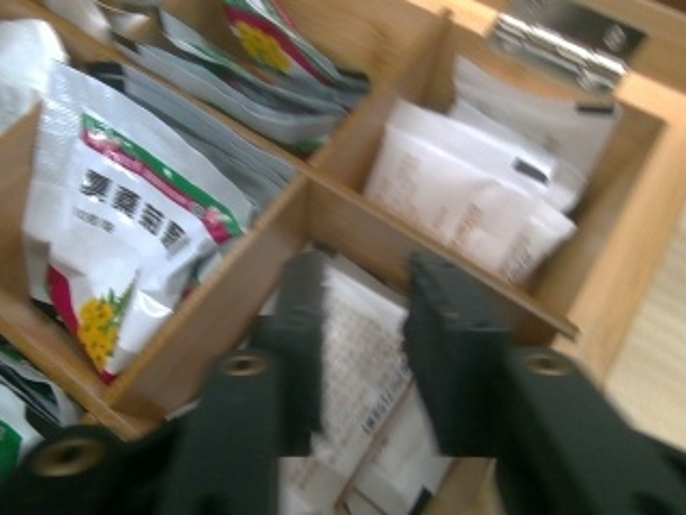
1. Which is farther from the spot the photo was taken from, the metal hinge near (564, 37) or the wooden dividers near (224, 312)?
the metal hinge
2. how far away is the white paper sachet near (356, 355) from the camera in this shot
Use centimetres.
about 12.2 centimetres
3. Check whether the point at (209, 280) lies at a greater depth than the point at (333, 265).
no
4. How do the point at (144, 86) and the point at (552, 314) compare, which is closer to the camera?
the point at (552, 314)
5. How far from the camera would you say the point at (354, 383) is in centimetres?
about 12.0 centimetres
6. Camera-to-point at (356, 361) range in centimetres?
about 12.1 centimetres
